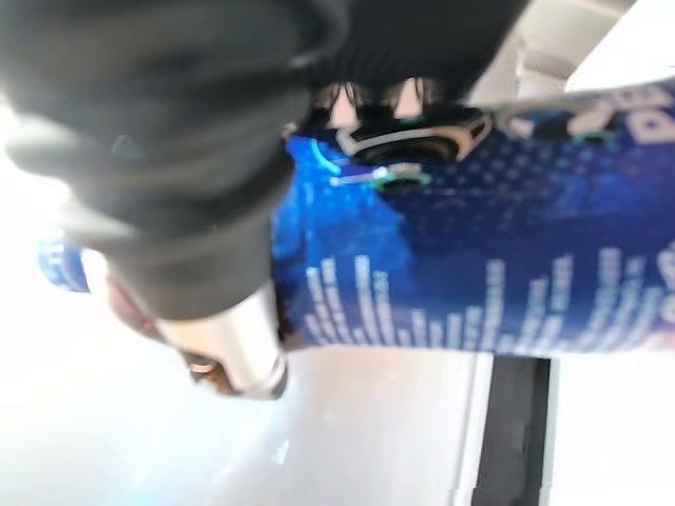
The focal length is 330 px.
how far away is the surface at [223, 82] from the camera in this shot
Around 0.044 meters.
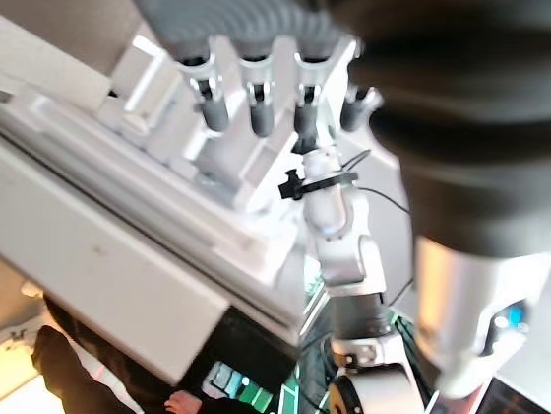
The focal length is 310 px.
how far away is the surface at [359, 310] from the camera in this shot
Around 0.303 meters.
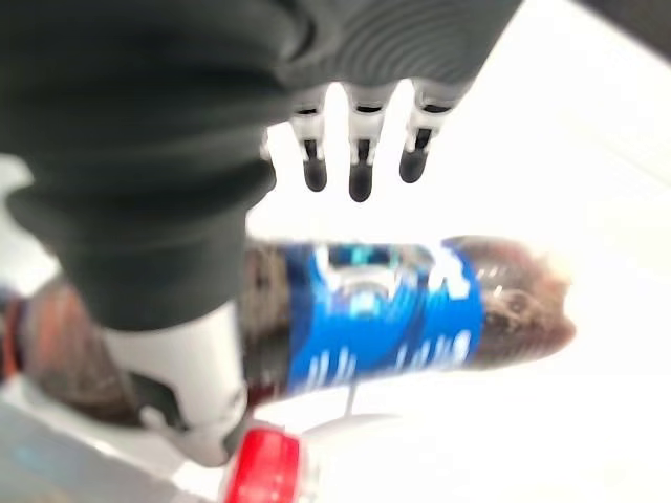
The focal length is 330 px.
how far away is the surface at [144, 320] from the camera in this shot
Around 0.067 meters.
